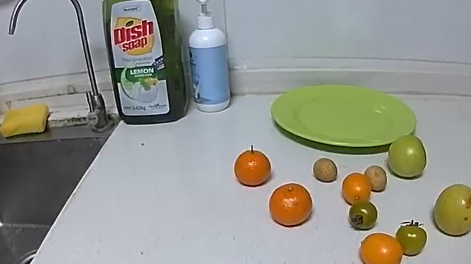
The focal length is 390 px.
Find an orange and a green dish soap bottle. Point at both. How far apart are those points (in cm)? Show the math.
Orange: pixel (289, 200), depth ~ 35.9 cm
Green dish soap bottle: pixel (139, 10), depth ~ 50.6 cm
Gap in the image plane ~ 31.4 cm
Depth gap = 50.6 - 35.9 = 14.7 cm
Straight-line distance = sqrt(gap in the image plane**2 + depth gap**2) = sqrt(31.4**2 + 14.7**2) = 34.7 cm
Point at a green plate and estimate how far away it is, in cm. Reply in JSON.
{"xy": [331, 115], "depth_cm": 57.7}
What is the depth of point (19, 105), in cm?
71.3
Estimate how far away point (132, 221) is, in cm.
39.4
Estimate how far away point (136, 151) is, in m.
0.529
